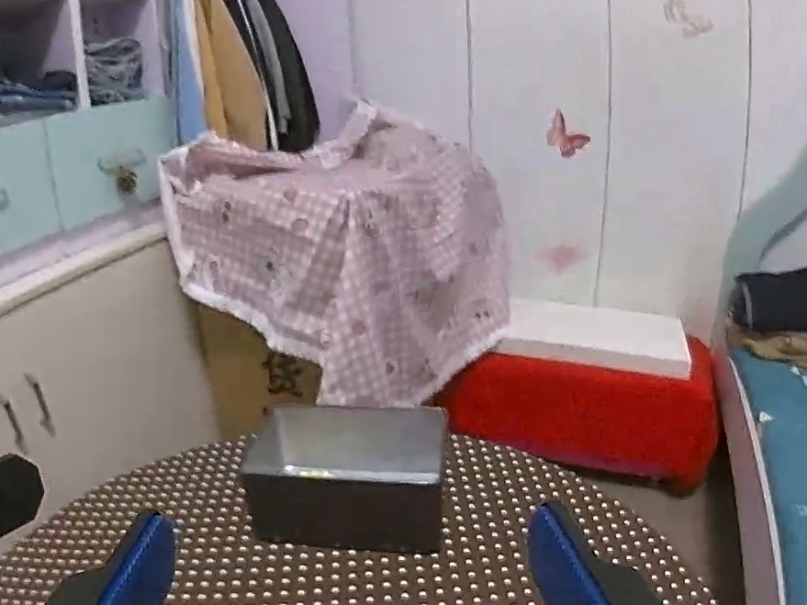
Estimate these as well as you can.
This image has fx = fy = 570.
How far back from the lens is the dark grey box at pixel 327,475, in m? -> Somewhere near 0.386m.
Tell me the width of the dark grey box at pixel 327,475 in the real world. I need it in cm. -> Something like 14.0cm.
